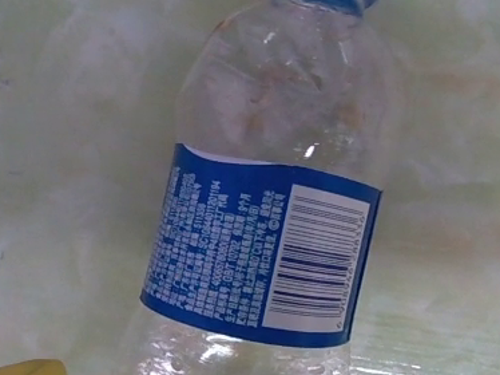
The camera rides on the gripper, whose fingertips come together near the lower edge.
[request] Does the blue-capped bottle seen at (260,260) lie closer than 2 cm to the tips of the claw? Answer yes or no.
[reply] No.
